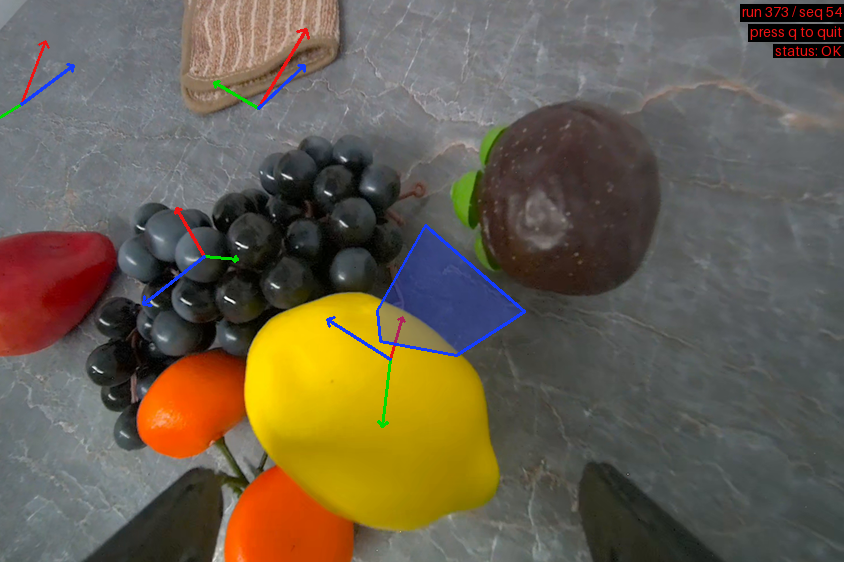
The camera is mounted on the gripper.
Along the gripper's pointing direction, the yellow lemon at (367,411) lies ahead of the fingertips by fifteen millimetres.
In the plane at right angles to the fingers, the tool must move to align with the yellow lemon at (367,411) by seven millimetres to the left and seven millimetres up.
